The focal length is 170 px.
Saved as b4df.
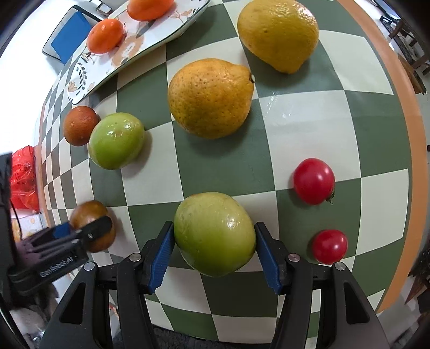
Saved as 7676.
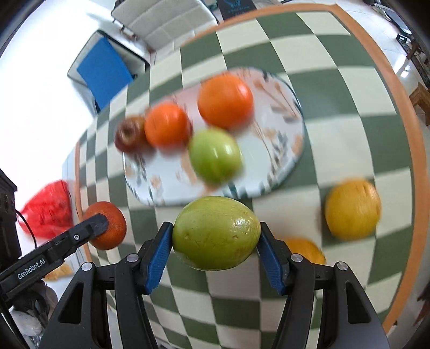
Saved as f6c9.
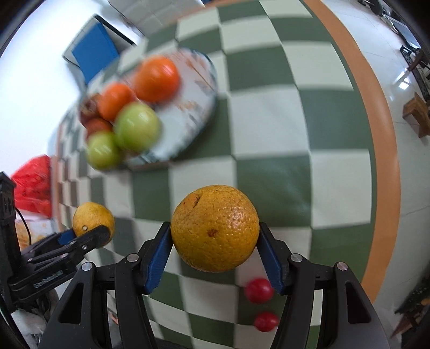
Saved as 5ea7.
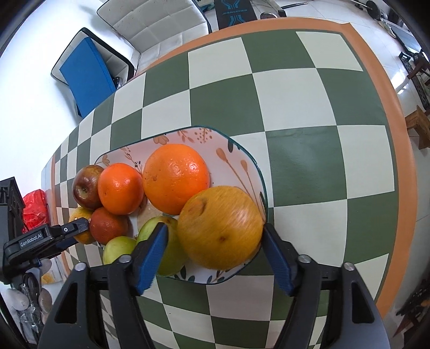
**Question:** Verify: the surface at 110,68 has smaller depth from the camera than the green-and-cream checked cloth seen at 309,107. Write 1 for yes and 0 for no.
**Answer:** 0

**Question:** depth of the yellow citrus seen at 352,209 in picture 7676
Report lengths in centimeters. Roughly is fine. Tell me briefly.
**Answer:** 10 centimeters or so.

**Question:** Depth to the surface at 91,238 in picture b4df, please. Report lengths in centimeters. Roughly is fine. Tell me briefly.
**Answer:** 13 centimeters from the camera.

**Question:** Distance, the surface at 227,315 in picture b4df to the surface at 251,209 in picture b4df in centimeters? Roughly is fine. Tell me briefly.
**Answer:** roughly 14 centimeters

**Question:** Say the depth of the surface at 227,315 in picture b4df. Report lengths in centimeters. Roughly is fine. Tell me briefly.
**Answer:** 15 centimeters, roughly.

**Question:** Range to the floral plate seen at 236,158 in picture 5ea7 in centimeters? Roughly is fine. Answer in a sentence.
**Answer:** That's 14 centimeters.

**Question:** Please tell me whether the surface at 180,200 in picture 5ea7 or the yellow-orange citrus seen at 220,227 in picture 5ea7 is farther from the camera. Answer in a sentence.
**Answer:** The surface at 180,200 in picture 5ea7 is further away.

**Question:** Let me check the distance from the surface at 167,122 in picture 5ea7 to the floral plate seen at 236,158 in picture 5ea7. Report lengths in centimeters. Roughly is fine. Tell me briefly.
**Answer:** Somewhere around 11 centimeters.

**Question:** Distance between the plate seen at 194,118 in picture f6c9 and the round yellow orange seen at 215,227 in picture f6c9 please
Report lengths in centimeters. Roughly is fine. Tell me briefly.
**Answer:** Roughly 14 centimeters in a straight line.

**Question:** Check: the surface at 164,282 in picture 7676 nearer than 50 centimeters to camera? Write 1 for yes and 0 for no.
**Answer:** 1

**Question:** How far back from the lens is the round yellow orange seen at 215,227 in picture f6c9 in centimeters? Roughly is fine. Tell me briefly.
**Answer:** 9 centimeters or so.

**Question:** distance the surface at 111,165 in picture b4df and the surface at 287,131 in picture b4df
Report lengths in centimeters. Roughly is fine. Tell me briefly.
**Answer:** roughly 16 centimeters

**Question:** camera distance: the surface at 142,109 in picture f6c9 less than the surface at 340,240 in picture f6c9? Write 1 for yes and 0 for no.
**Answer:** 0

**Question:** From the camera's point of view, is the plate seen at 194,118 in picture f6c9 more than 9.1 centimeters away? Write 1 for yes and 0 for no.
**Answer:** 1

